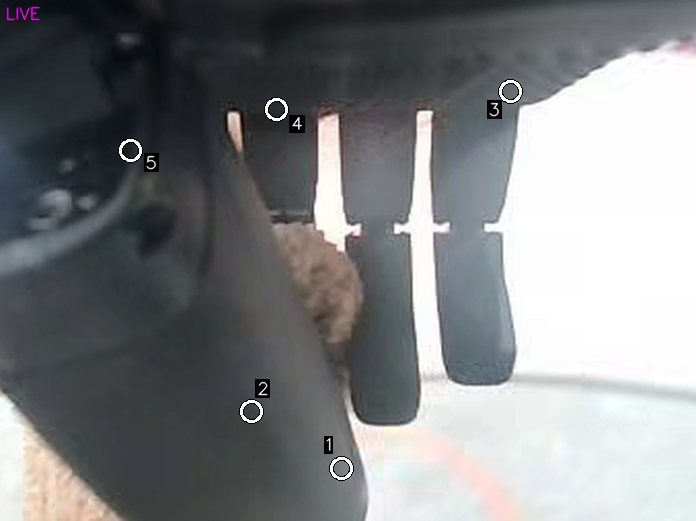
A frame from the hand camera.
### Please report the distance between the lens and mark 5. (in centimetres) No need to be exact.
5 centimeters

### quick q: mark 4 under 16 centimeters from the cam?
yes

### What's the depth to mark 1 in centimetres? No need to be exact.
8 centimeters

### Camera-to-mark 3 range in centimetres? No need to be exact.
8 centimeters

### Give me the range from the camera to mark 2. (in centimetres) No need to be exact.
6 centimeters

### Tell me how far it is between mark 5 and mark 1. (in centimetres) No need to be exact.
5 centimeters

